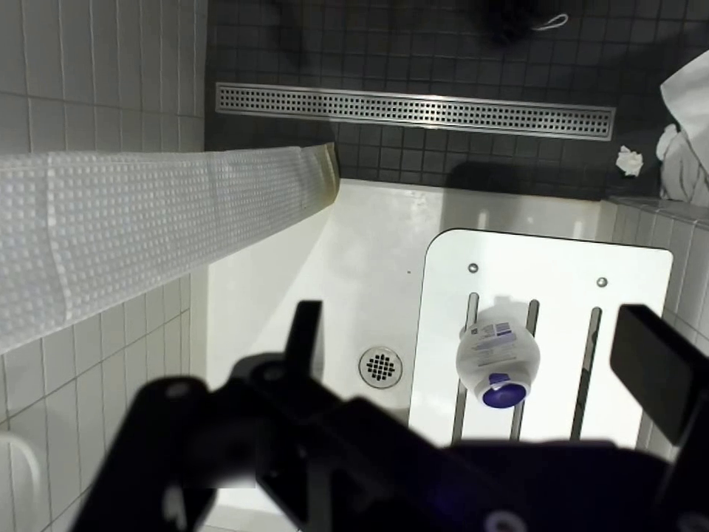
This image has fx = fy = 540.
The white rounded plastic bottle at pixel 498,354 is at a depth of 27 inches.
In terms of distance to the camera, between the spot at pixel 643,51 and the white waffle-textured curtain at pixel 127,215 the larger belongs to the spot at pixel 643,51.
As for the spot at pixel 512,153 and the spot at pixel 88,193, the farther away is the spot at pixel 512,153.
